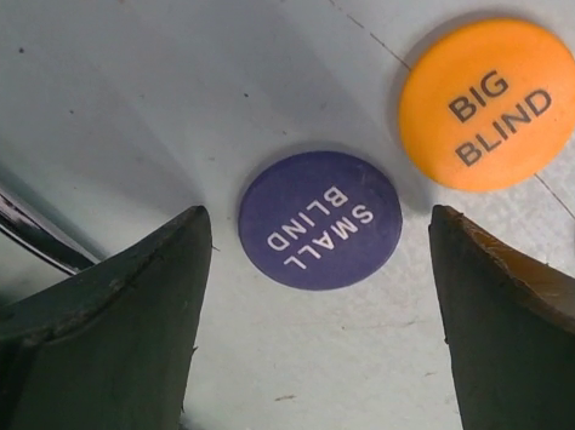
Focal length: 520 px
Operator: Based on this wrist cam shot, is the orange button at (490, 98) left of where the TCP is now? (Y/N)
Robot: N
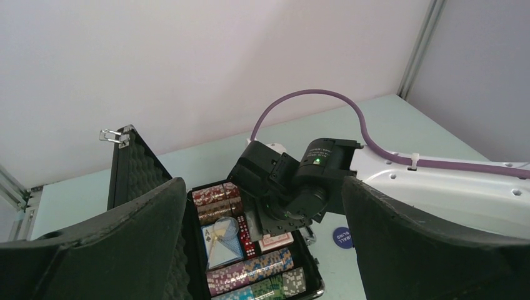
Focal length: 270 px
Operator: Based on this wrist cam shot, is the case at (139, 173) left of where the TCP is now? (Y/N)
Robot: Y
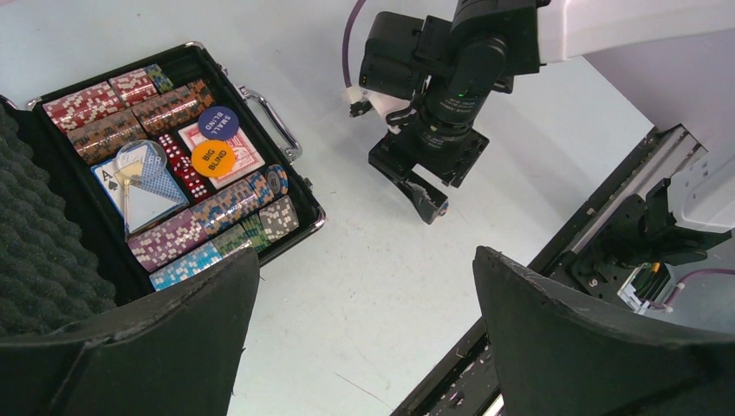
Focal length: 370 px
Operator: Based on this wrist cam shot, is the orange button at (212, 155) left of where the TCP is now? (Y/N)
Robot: Y
